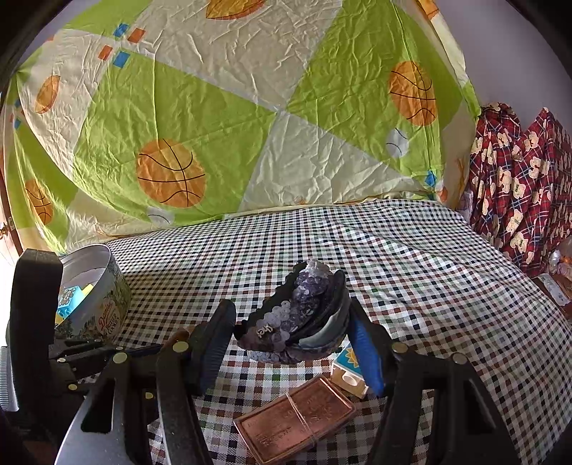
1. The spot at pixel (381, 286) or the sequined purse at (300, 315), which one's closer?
sequined purse at (300, 315)
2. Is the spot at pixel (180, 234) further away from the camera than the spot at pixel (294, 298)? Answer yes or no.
Yes.
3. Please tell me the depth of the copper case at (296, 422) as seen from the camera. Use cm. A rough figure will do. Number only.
11
